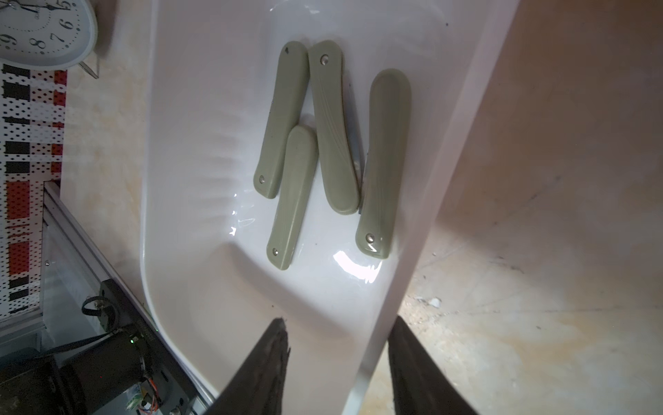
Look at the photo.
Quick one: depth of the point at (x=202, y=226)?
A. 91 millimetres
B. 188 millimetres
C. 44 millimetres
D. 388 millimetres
B. 188 millimetres
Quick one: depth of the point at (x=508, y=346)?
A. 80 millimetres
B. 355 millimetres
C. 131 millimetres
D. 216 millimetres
C. 131 millimetres
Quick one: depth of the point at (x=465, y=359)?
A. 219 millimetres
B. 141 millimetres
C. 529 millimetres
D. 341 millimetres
B. 141 millimetres
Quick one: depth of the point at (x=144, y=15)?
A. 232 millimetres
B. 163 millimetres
A. 232 millimetres
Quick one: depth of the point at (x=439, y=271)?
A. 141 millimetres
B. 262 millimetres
A. 141 millimetres
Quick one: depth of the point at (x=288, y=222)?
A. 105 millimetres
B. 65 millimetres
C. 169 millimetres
C. 169 millimetres
